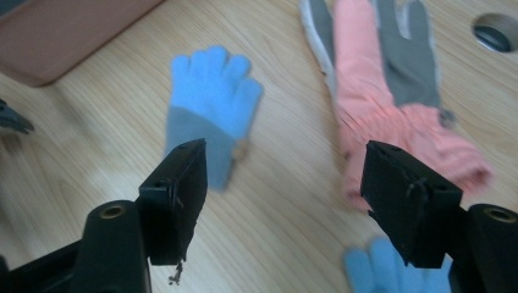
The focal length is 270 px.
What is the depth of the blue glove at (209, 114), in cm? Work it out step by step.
Real size: about 7.6 cm
Opposite edges: (169, 101), (249, 128)
Size in pixels = sqrt((249 - 169)^2 + (128 - 101)^2) = 84 px
Distance from the camera = focal length * real size / size in pixels = 270 * 7.6 / 84 = 24.4 cm
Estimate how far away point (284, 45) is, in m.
0.26
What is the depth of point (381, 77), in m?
0.20
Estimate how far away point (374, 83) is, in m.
0.20
